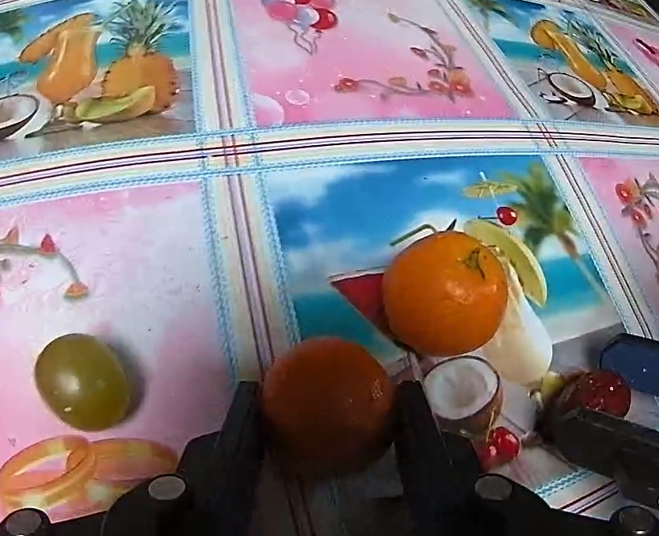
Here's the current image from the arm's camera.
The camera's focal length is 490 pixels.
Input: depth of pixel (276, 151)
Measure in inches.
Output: I'd say 7.0 inches.
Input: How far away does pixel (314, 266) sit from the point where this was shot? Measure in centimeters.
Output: Around 15.5 centimeters.
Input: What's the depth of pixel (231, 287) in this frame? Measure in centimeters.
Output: Close to 14.6 centimeters.
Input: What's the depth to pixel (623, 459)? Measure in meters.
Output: The depth is 0.101 meters.
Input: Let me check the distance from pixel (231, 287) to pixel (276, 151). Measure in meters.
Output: 0.059 meters or so.
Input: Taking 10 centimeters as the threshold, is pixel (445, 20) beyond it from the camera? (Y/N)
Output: Y
